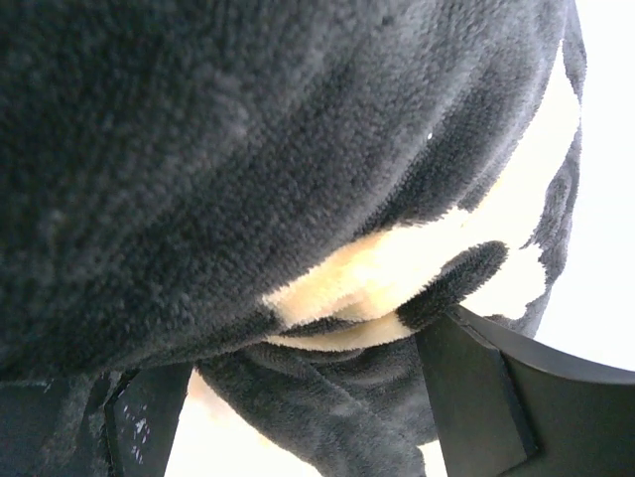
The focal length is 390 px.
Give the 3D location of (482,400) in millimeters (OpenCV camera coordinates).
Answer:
(40, 39, 94)

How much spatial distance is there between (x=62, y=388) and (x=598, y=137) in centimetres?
37.2

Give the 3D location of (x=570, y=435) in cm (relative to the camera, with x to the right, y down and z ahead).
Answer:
(4.4, 3.4, 6.7)

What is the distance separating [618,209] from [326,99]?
33.7cm

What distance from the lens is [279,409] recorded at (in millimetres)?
137

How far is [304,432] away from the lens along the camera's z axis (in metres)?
0.140

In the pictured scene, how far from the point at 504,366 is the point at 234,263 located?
0.212ft

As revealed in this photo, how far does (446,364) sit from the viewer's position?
11.3 centimetres

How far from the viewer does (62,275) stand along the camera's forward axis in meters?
0.053

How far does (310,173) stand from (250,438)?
22.9 cm

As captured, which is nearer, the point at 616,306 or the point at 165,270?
the point at 165,270

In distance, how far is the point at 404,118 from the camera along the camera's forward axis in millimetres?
70

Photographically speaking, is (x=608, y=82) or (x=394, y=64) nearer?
(x=394, y=64)

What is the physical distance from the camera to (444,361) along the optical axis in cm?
11.5

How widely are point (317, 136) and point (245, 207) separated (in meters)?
0.016

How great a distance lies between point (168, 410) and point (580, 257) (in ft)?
1.119

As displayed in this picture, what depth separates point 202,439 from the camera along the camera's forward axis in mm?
224

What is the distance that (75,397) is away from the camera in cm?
7.3

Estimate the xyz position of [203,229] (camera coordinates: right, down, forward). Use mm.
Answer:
(-18, -2, 61)

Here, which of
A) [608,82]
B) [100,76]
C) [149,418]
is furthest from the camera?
[608,82]

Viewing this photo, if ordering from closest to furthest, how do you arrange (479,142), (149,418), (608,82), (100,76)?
1. (100,76)
2. (479,142)
3. (149,418)
4. (608,82)

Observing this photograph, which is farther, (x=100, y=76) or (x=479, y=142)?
(x=479, y=142)

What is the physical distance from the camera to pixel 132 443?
0.091m
